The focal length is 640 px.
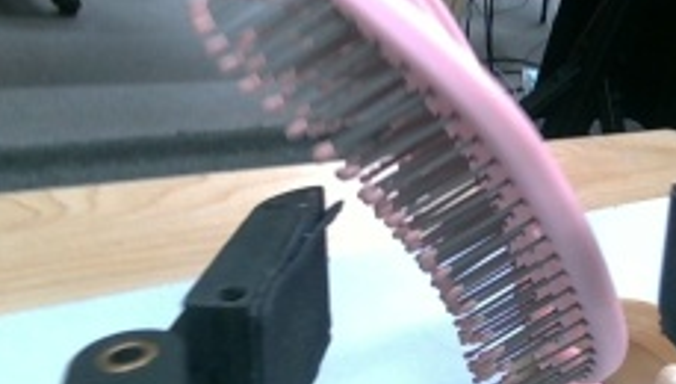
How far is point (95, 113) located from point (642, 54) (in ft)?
3.969

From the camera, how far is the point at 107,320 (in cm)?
26.7

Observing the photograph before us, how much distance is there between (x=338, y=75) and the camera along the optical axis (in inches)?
3.88

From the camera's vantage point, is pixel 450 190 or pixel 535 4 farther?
pixel 535 4

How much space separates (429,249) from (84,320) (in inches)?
7.68

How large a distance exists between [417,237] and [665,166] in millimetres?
448

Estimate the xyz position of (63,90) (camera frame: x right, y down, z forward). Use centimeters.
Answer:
(-58.9, -22.1, 149.2)

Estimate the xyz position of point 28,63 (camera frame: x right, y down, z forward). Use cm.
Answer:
(-68.6, -28.8, 154.7)

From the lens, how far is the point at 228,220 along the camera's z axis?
35.1cm

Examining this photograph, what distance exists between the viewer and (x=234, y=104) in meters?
1.567

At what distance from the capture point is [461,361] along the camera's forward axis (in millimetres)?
277

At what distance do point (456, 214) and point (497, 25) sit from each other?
74.26 inches

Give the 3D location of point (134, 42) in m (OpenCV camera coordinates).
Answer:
(-0.504, -0.375, 1.704)

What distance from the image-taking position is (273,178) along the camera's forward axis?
1.264ft

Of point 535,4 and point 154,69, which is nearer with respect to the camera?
point 154,69

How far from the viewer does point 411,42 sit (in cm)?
9.1

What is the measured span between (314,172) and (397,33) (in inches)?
12.10

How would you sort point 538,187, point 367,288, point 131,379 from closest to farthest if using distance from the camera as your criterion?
point 131,379 → point 538,187 → point 367,288

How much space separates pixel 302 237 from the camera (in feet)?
0.283

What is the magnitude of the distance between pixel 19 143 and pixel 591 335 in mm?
1384

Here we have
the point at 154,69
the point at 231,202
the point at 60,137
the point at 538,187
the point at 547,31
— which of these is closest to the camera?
the point at 538,187

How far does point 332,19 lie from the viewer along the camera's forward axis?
0.096 m

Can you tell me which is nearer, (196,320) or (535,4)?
(196,320)
